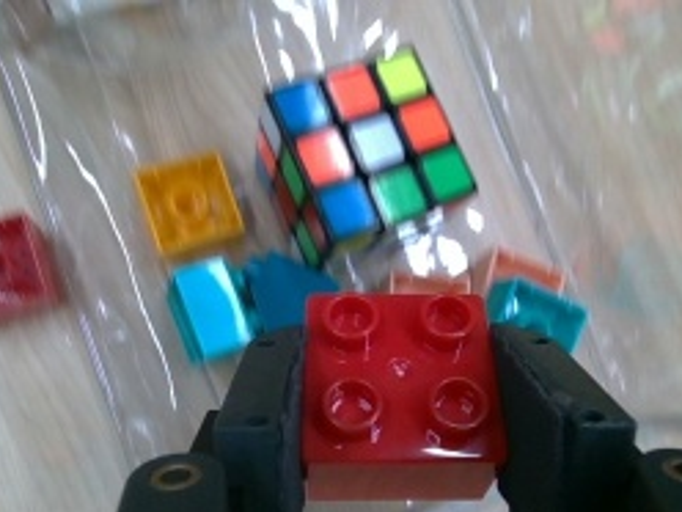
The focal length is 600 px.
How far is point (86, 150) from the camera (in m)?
0.233
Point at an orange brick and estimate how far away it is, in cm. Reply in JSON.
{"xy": [191, 205], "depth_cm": 22.1}
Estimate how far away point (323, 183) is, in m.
0.189
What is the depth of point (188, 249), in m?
0.220
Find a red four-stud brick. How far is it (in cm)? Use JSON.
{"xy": [397, 395], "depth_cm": 9.4}
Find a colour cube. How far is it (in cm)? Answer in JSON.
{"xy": [358, 130], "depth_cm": 19.4}
